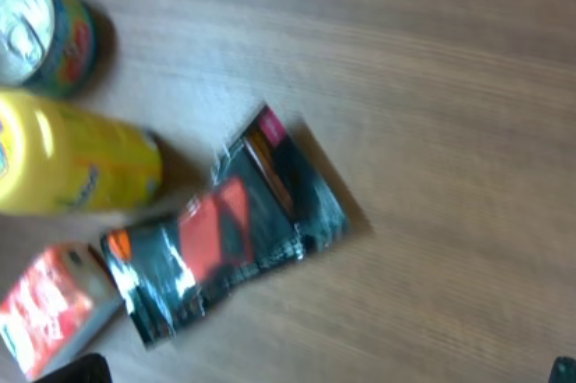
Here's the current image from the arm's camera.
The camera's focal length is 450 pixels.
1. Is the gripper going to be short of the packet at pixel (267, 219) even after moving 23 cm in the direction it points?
no
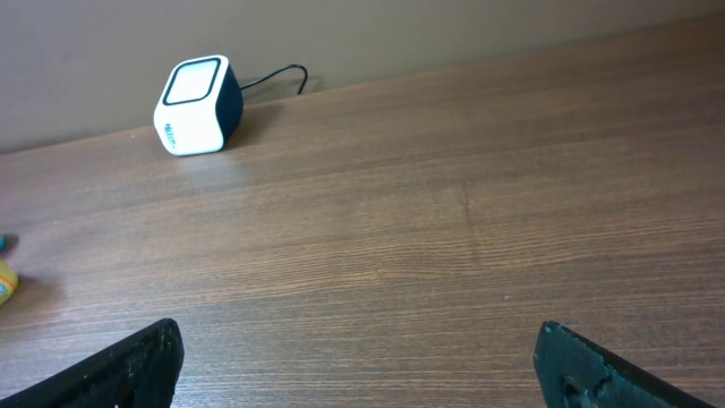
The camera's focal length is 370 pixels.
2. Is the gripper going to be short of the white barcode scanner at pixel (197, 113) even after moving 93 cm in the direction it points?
no
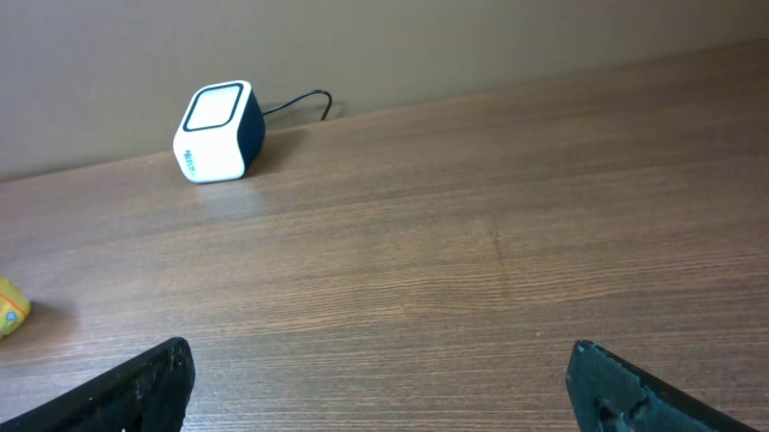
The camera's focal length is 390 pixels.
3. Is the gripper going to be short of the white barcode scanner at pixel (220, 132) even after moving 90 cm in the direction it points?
no
